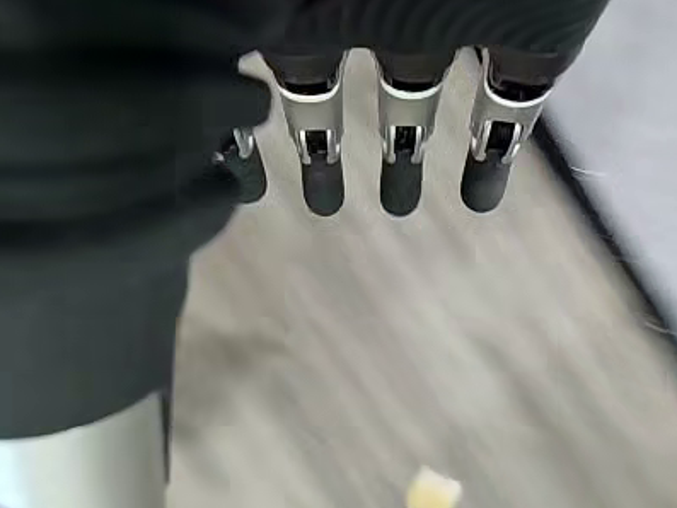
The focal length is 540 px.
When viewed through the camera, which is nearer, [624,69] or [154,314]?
[154,314]

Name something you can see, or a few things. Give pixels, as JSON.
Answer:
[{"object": "small yellowish scrap", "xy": [433, 500]}, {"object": "black strip", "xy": [657, 305]}]

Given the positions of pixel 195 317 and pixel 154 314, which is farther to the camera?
pixel 195 317

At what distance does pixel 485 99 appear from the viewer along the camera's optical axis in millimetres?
146

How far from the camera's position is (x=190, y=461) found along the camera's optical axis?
575 mm

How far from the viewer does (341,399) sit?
0.62m

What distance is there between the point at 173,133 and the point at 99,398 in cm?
2.9

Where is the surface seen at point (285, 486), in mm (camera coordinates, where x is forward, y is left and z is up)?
(588, 61, -265)

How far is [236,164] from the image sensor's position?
14.7cm

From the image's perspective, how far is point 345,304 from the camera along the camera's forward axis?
646 millimetres

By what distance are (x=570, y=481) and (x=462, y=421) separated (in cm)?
16.9

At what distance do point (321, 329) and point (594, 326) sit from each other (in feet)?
1.23

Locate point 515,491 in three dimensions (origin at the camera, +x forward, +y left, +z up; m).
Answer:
(0.639, -0.224, -0.300)

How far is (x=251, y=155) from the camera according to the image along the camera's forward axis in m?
0.15

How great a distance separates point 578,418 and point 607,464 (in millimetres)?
74

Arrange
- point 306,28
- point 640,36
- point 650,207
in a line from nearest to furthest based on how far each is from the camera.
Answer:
1. point 306,28
2. point 640,36
3. point 650,207

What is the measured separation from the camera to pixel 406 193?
203 mm

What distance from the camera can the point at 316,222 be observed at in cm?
66.0
